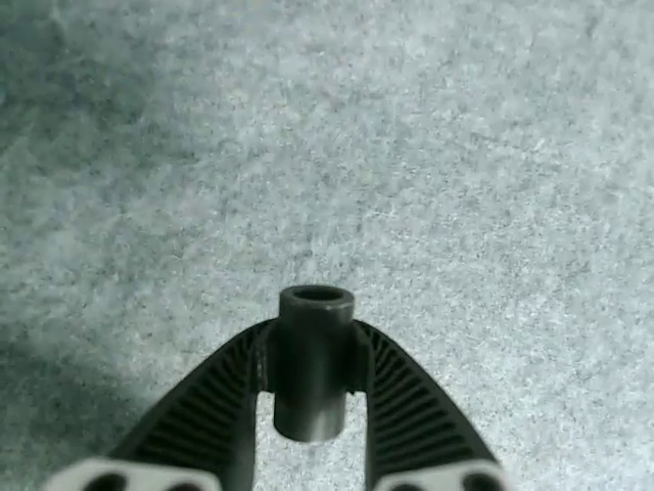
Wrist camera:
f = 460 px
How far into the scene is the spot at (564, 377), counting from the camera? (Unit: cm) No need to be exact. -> Approximately 27 centimetres.
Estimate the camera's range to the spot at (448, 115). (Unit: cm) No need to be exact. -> Approximately 25 centimetres.
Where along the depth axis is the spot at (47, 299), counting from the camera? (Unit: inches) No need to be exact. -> Approximately 8 inches.
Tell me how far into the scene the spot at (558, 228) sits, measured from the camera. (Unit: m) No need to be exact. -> Approximately 0.26 metres.
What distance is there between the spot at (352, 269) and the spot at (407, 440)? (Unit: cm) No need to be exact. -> Approximately 16 centimetres.
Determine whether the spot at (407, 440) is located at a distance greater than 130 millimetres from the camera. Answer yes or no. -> No.
